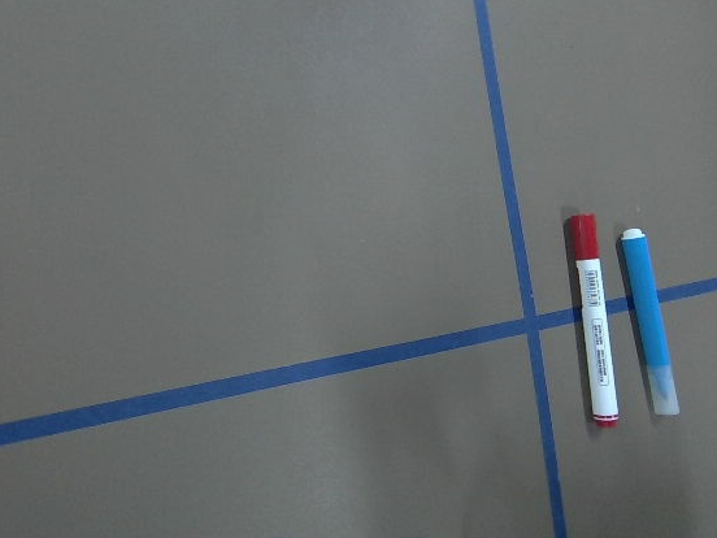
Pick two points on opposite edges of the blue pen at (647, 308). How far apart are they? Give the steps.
Actual size ~ 13.4 cm
Edges: (632, 228), (668, 415)
Apparent size = sqrt((668 - 632)**2 + (415 - 228)**2) = 190 px
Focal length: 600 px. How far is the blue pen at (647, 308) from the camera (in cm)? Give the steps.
Depth = focal length * actual size / apparent size = 600 * 13.4 / 190 = 42.3 cm
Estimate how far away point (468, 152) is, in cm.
38.9
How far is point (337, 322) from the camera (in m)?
0.348
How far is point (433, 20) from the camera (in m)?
0.386
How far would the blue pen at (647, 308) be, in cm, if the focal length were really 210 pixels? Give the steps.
Depth = focal length * actual size / apparent size = 210 * 13.4 / 190 = 14.8 cm
